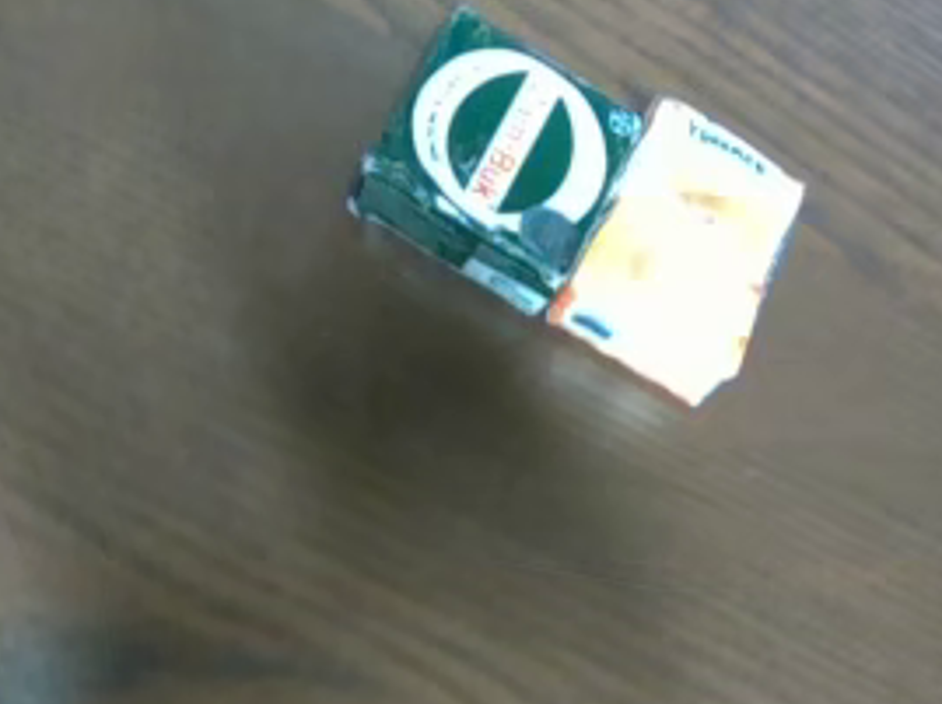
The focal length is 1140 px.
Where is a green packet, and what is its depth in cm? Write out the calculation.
Pixel: (502, 148)
Endpoints: (400, 104), (596, 219)
Span in pixels = √((596 - 400)² + (219 - 104)²) = 227 px
Actual span ≈ 6.1 cm
Depth = focal length · actual span / span in pixels = 1140 · 6.1 / 227 = 30.6 cm
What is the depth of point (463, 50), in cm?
31.2
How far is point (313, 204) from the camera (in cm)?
31.5
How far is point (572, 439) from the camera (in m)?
0.321
